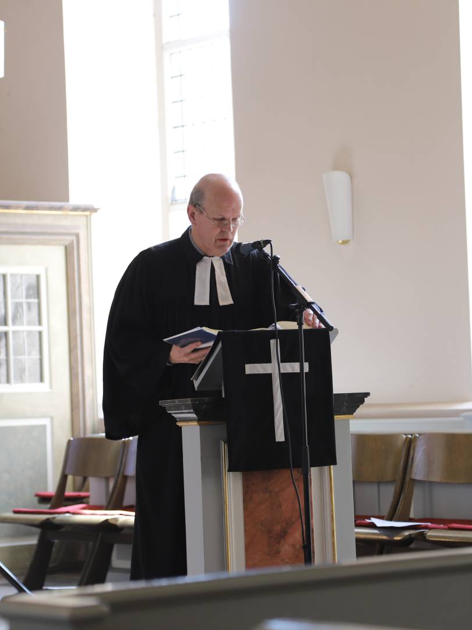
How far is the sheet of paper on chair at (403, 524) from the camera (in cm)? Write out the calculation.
Edges: (369, 520), (428, 526)
Physical size ≈ 25.8 cm
Size in pixels = √((428 - 369)² + (526 - 520)²) = 59 px
Focal length ≈ 2280 px
Distance from the camera = focal length × physical size / size in pixels = 2280 × 25.8 / 59 = 997.0 cm
